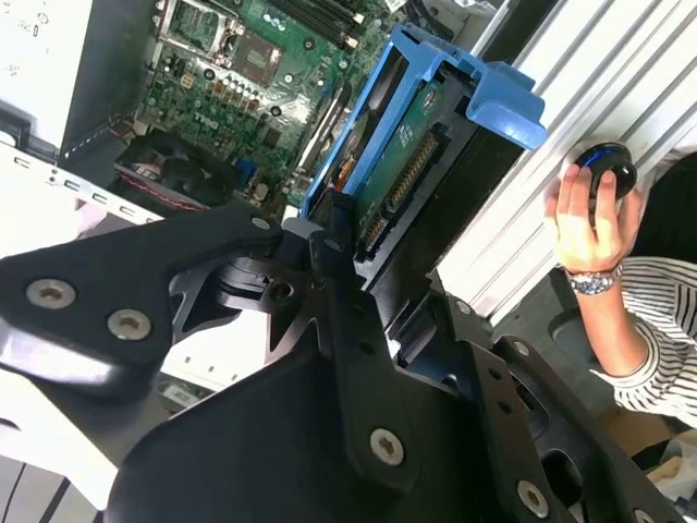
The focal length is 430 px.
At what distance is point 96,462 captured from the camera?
0.198 ft

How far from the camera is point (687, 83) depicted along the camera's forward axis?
1.489 feet

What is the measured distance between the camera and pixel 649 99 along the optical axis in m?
0.463

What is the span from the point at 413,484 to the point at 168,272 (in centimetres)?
5.6

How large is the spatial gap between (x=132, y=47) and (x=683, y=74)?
0.547 m

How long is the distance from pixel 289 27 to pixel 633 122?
38.7 centimetres

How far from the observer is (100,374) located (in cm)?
6.2

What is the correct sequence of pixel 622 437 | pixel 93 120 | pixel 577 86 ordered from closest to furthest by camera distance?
pixel 93 120 < pixel 577 86 < pixel 622 437

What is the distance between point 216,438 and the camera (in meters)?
0.062

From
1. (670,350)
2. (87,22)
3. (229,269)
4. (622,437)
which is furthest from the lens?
(622,437)

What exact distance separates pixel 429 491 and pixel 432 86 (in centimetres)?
10.3

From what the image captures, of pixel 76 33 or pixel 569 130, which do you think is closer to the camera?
pixel 76 33

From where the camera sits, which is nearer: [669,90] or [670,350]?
[669,90]

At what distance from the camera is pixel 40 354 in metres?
0.061

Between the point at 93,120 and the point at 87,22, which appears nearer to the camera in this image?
the point at 87,22

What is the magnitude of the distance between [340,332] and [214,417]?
2.8cm

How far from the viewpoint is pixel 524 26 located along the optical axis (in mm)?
272

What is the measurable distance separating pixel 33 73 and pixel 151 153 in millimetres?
105

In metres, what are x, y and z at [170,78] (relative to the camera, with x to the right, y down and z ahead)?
(-0.180, -0.185, 0.439)

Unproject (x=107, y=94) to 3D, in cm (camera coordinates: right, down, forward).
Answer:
(-20.6, -14.3, 36.9)

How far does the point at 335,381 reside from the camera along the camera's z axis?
7.2 cm

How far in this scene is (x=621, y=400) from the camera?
70.0 cm

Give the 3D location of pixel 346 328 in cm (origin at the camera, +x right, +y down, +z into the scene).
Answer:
(0.0, 1.3, 8.4)
